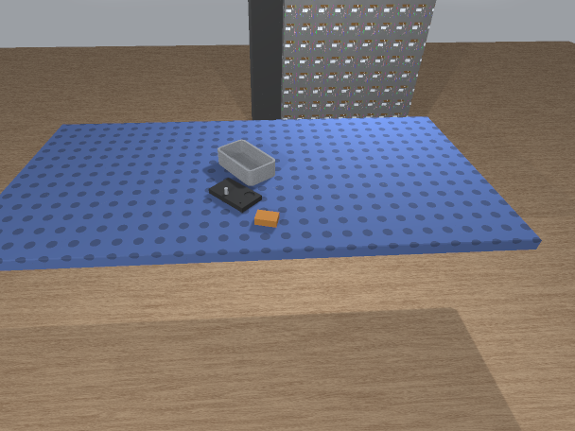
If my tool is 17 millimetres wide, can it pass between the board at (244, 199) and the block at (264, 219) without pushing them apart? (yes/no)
Yes
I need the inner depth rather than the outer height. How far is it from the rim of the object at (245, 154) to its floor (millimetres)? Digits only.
37
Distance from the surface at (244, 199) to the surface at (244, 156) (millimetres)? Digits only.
207
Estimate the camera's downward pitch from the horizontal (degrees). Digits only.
40
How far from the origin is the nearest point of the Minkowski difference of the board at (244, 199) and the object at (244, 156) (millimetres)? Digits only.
20
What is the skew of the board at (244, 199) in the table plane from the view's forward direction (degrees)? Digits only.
52
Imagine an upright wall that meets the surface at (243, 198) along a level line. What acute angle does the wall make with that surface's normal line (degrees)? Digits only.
4
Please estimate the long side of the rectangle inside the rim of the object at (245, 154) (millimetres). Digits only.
138
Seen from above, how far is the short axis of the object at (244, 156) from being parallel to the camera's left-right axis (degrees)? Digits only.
43
